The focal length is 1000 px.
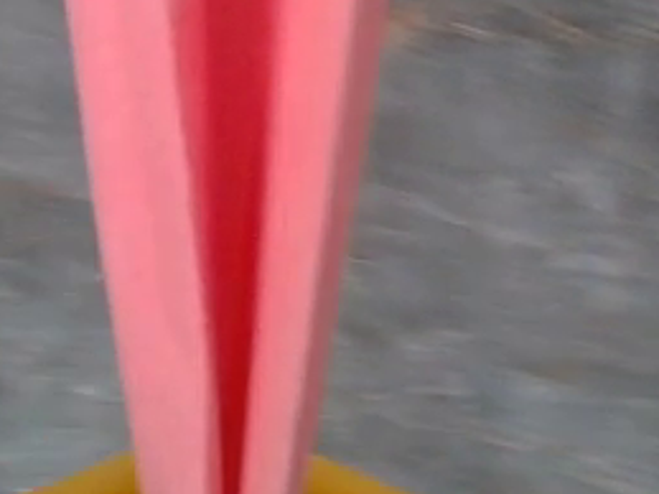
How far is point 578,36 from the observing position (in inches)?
10.59

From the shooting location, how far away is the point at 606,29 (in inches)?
10.56

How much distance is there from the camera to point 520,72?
27.0 centimetres

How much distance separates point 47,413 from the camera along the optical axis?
0.275 meters

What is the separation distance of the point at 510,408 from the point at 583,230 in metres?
0.049

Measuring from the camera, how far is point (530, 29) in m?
0.270

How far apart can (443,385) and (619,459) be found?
4.6cm

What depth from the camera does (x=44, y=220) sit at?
0.910 ft

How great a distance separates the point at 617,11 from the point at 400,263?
0.291 ft

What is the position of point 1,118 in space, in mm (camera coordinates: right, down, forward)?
(-95, -37, 280)

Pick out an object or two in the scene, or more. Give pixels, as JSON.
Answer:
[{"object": "paper plane", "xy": [242, 16]}]

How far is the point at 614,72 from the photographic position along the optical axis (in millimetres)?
268

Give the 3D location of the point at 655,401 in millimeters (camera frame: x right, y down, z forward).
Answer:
(80, 37, 264)

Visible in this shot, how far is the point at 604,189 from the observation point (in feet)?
0.875

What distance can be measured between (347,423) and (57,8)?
0.142 m
